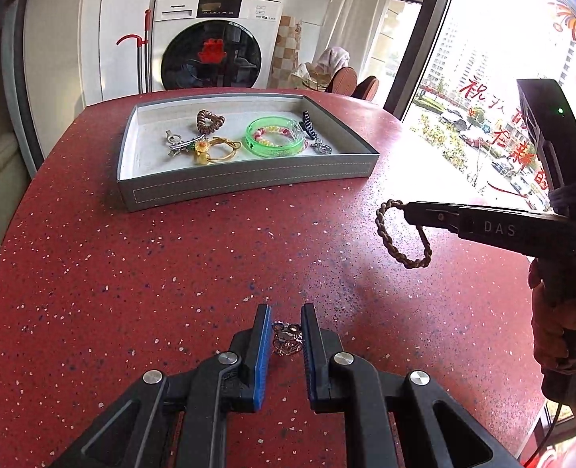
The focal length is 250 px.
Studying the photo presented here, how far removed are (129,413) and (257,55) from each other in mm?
1344

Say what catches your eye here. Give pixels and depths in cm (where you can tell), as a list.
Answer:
- bracelet [399,234]
- small silver heart charm [286,338]: 12.2 cm

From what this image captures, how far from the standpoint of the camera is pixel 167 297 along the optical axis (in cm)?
15.3

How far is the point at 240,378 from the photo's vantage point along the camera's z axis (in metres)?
0.067

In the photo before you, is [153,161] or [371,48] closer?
[153,161]

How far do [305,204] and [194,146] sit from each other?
0.146 m

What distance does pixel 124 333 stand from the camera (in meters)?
0.127

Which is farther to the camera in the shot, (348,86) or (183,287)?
(348,86)

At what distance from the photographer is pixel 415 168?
1.214 feet

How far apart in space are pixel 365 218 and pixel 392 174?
0.131m

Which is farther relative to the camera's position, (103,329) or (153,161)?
(153,161)

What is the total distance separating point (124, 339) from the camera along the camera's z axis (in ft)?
0.408

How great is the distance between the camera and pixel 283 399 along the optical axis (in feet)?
0.406

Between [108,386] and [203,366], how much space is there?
0.106m

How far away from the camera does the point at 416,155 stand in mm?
419

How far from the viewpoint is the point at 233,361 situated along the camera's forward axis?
71 millimetres

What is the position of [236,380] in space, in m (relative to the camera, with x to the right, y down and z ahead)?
(-0.016, 0.046, 0.067)

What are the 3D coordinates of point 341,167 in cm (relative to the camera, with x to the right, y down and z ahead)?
(6.1, -7.6, 27.2)
